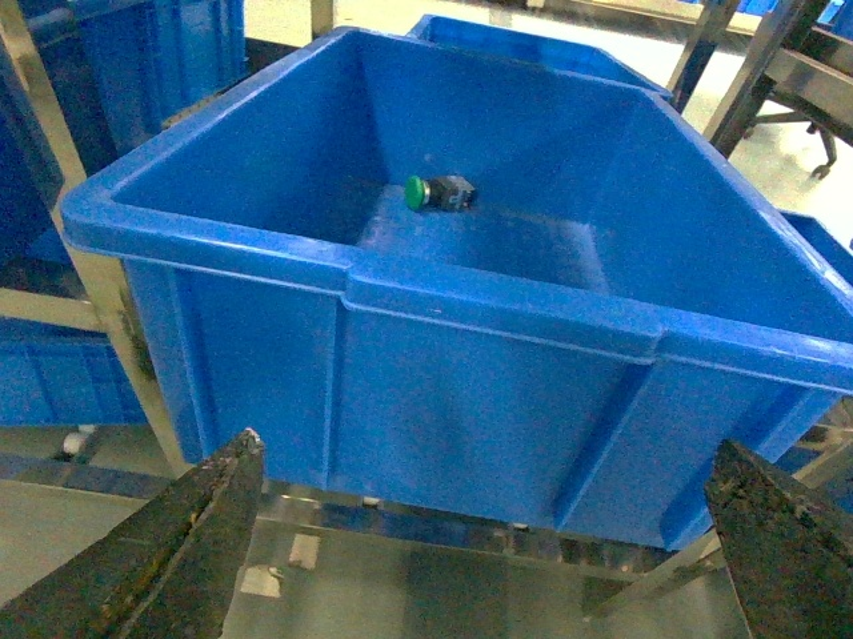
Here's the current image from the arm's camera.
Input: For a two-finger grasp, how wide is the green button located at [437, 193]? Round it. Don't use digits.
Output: Four centimetres.
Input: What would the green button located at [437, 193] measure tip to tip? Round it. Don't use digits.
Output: Eight centimetres.
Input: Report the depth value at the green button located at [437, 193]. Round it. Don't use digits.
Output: Sixty-two centimetres.
